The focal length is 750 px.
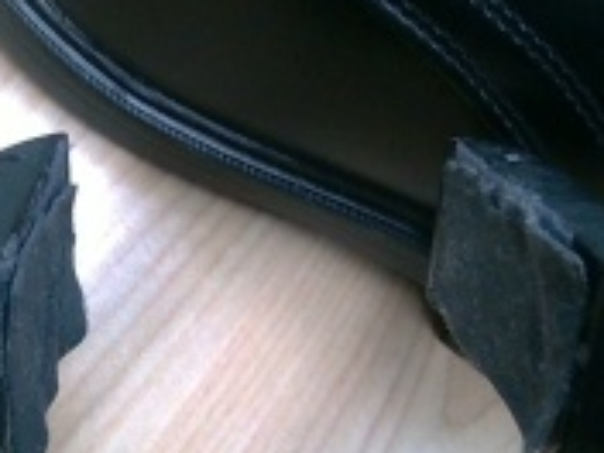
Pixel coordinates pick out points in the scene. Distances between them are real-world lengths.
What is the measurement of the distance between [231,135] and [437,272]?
50 mm

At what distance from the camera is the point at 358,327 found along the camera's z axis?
0.151 m

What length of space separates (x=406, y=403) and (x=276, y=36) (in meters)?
0.075

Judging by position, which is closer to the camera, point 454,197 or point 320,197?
point 454,197

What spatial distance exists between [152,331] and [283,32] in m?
0.058

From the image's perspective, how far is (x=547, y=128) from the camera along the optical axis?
0.310 ft

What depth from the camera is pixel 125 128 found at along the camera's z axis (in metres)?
0.140

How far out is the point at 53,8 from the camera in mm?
133

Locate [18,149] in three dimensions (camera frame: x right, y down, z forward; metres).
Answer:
(-0.038, -0.010, 0.094)

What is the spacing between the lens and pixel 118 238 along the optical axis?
0.139 m

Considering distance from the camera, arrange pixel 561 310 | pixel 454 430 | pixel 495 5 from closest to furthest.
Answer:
pixel 561 310, pixel 495 5, pixel 454 430

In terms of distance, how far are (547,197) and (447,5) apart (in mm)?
32

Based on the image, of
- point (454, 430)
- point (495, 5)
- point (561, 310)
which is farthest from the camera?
point (454, 430)

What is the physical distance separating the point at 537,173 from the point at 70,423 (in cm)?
8.4

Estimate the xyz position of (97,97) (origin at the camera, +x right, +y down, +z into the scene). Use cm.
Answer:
(-3.9, -2.5, 13.7)

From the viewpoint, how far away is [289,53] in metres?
0.119

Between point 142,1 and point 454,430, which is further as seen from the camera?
point 454,430

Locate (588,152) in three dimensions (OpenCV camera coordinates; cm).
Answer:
(3.3, -0.9, 9.5)

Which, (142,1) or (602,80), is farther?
(142,1)

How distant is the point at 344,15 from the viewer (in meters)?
0.110

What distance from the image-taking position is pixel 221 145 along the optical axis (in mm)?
139

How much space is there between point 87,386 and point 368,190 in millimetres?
60

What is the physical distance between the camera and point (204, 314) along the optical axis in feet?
0.460
